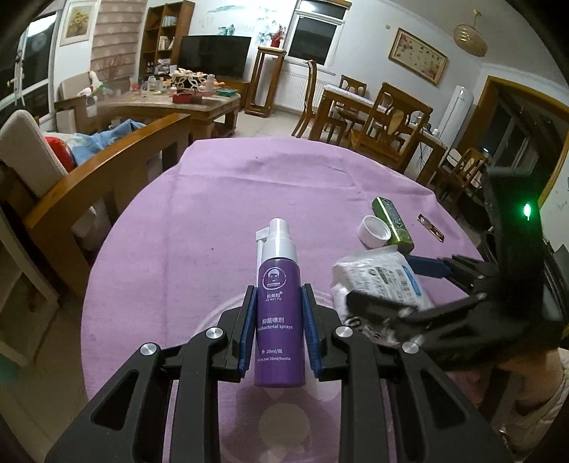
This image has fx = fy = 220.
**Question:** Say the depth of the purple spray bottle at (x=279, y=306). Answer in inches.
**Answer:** Its depth is about 4.0 in.

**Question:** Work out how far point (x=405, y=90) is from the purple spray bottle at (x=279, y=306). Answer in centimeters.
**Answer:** approx 397.5 cm

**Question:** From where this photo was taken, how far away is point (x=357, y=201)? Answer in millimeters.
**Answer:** Around 280 mm.

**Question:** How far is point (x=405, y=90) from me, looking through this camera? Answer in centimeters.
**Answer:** 253.3 cm from the camera.

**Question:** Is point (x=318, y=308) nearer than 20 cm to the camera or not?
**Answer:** yes

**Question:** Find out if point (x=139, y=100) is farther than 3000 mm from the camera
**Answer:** no

